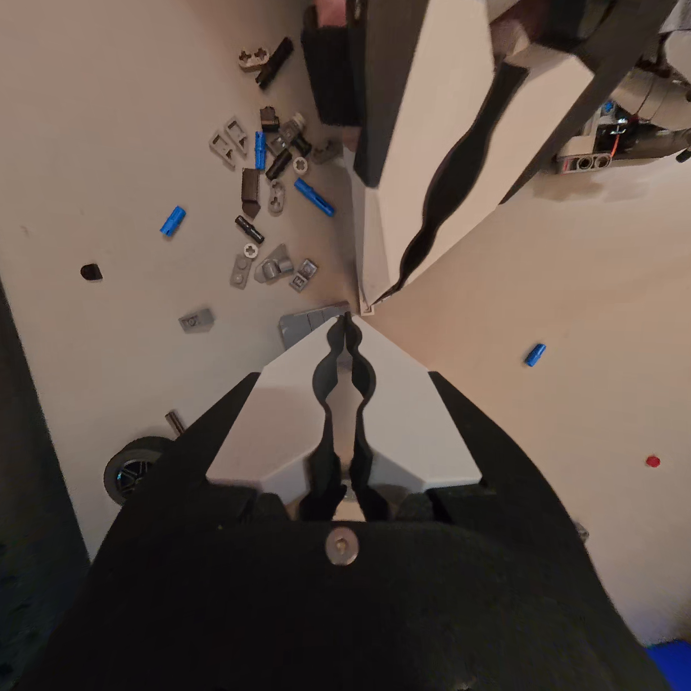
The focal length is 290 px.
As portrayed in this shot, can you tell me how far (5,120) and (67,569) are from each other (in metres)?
0.246

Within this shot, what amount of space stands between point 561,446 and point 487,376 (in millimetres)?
83

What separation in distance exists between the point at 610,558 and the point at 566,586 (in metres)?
0.292

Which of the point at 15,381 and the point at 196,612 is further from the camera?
the point at 15,381

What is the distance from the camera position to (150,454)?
6.41 inches

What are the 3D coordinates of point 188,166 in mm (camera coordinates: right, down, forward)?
(-79, -90, 146)

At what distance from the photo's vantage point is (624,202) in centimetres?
17.1

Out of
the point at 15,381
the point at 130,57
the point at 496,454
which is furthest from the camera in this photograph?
the point at 15,381

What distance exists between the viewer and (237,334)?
0.168 metres

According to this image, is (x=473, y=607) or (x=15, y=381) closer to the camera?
(x=473, y=607)

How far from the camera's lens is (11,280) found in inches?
5.87

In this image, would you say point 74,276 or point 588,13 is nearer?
point 588,13

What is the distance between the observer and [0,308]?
5.84 inches

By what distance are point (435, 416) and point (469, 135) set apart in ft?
0.298

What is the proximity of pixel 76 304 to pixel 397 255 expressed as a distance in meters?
0.170

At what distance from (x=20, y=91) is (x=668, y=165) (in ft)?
1.112

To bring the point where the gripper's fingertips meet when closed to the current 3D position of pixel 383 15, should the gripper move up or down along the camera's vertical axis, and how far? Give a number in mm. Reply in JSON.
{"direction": "up", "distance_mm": 52}

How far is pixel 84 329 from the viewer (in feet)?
0.519

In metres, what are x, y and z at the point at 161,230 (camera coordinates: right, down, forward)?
(-0.092, -0.058, 0.146)

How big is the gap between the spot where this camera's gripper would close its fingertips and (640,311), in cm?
19.5

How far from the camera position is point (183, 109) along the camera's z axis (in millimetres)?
140

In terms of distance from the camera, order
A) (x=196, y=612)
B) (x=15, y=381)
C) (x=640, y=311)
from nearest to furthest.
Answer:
(x=196, y=612) → (x=15, y=381) → (x=640, y=311)

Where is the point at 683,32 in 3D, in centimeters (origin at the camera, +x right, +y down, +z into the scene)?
(12.0, -11.2, 10.3)

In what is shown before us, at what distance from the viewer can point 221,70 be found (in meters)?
0.138

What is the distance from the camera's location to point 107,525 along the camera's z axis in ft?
0.609

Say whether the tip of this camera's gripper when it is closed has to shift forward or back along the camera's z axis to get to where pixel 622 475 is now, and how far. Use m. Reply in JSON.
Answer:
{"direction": "forward", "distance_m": 0.066}

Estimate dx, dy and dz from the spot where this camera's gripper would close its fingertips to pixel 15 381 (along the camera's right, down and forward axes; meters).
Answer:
(-0.176, 0.034, 0.002)
